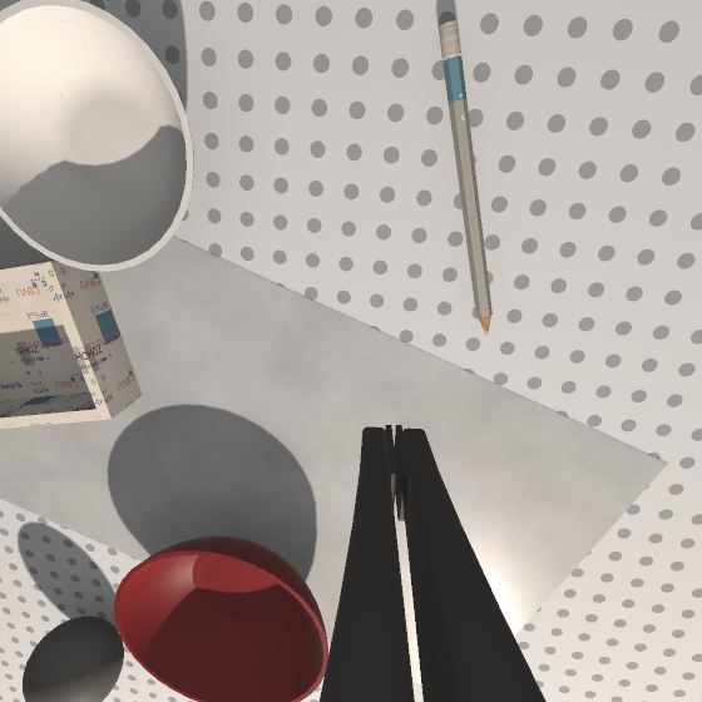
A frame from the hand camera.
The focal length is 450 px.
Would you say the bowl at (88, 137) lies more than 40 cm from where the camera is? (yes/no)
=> No
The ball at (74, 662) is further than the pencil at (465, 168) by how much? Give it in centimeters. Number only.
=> 10.4
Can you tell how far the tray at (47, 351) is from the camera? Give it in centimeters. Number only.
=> 25.7
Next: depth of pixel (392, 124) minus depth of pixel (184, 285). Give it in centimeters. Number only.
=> -4.0
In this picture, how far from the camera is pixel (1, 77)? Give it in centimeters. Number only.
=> 19.0
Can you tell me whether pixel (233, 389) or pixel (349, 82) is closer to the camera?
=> pixel (349, 82)
